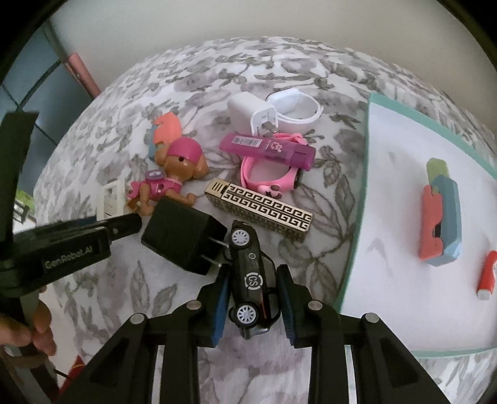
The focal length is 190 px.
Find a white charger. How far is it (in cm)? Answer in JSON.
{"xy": [248, 113], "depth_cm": 13.8}
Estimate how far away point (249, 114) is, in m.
0.14
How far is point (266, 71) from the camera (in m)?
0.23
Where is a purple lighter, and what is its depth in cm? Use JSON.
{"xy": [267, 149], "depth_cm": 13.6}
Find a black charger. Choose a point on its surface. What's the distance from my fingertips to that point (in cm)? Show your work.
Where the fingertips would meet: at (253, 271), depth ≈ 12.9 cm
Black charger: at (186, 238), depth ≈ 11.8 cm
Ahead = object depth - fingertip depth = 11.8 - 12.9 = -1.1 cm
Right of the fingertips ≈ -4.3 cm
Down from the fingertips ≈ -2.4 cm
Total distance = √(ahead² + right² + down²) = √((-1.1)² + (-4.3)² + (-2.4)²) = 5.0 cm
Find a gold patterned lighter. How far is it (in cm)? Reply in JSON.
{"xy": [261, 207], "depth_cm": 12.7}
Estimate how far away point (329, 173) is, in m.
0.15
